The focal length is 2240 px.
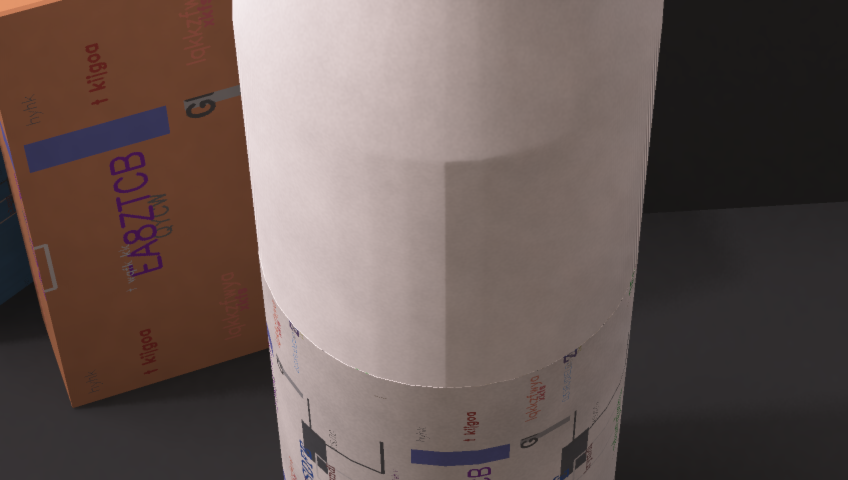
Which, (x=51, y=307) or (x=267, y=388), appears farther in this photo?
(x=267, y=388)

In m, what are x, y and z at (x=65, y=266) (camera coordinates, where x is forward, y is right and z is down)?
(0.623, -0.100, 0.007)

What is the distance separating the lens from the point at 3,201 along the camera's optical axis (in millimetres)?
668

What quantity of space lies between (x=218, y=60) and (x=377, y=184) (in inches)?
6.03

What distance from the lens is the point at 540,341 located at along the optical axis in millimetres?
486

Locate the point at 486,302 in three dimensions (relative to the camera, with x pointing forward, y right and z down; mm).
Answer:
(468, 13, 13)

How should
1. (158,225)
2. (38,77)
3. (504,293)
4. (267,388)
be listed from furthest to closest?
(267,388) > (158,225) > (38,77) > (504,293)

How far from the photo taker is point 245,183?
0.623 m

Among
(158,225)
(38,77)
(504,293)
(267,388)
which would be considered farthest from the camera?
(267,388)

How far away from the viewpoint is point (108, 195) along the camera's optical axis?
1.990 ft

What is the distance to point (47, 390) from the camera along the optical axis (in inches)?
26.74

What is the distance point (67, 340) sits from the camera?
648mm

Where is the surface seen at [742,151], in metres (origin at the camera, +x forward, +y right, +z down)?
(0.697, 0.099, -0.028)

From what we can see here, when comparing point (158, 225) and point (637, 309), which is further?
point (637, 309)

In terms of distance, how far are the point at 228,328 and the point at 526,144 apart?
257mm

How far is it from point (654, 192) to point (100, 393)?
0.185 meters

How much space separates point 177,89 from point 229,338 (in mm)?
115

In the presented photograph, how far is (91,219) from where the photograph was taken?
2.006 ft

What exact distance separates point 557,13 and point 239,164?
0.207 meters

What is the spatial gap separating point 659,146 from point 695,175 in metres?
0.020

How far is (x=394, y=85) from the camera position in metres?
0.425

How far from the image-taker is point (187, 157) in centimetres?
60.6

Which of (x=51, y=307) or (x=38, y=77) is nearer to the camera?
(x=38, y=77)
